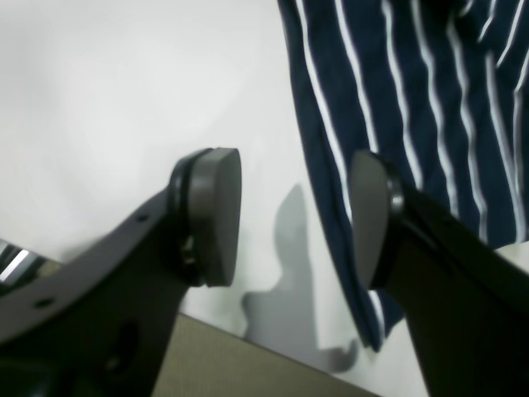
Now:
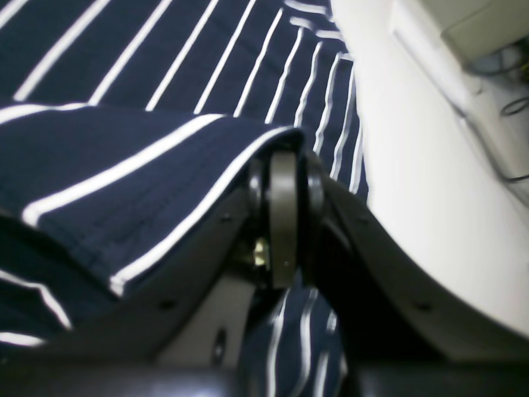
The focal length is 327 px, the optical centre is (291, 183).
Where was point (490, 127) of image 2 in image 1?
out of view
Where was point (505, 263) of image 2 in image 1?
out of view
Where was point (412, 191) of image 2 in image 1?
out of view
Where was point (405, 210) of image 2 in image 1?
out of view
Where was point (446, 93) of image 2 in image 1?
out of view
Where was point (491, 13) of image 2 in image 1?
out of view
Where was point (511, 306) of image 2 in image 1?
out of view
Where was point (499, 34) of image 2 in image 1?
out of view
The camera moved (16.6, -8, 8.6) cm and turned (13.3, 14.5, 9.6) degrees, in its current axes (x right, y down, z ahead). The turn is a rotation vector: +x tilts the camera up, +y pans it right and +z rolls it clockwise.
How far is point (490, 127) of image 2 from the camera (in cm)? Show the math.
Same point in image 1: out of view, so can't triangulate
Depth by eye ≈ 72.3 cm
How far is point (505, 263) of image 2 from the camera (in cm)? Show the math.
Same point in image 1: out of view, so can't triangulate
Depth by eye ≈ 58.5 cm
